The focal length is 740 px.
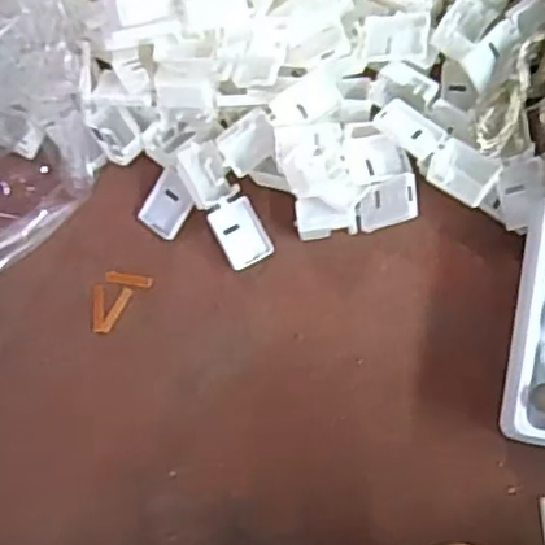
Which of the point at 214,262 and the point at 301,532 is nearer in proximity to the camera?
the point at 301,532

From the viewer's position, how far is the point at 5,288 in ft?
1.146

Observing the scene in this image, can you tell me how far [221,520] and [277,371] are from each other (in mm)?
67

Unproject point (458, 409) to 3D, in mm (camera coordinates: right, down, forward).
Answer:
(77, 56, 299)

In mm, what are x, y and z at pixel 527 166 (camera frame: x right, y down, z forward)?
(106, -44, 312)

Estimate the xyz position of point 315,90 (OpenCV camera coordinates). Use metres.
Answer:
(0.018, -0.076, 0.321)

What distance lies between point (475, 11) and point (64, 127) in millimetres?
190

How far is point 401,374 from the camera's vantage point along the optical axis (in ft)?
1.012

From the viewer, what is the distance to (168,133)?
0.348m

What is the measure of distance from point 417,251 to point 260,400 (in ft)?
0.308

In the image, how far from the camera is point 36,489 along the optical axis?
320mm

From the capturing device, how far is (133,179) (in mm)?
350

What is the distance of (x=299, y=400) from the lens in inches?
12.26

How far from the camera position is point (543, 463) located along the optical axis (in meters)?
0.285

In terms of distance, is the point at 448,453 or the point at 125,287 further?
the point at 125,287

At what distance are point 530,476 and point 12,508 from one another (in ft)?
0.724

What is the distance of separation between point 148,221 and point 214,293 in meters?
0.046

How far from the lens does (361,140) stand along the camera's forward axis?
320 mm

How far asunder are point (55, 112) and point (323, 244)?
0.138 m

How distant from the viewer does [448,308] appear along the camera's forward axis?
313 mm

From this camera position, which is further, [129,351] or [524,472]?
[129,351]
